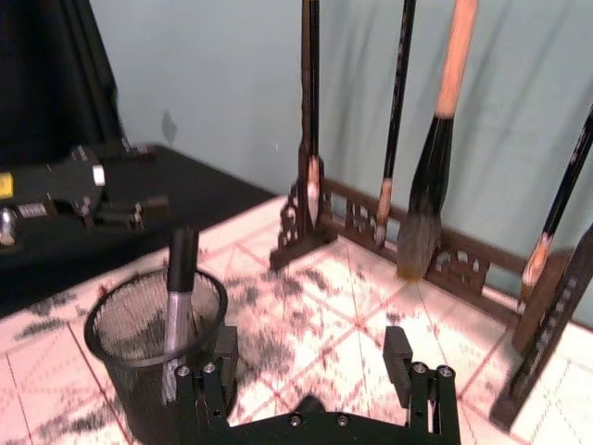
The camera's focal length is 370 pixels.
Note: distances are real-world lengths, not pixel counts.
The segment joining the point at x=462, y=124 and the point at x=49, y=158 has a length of 889 mm.
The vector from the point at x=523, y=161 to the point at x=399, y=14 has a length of 208 mm.
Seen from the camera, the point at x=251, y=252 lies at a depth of 514 mm.
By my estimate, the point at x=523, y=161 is 344 mm from the camera.
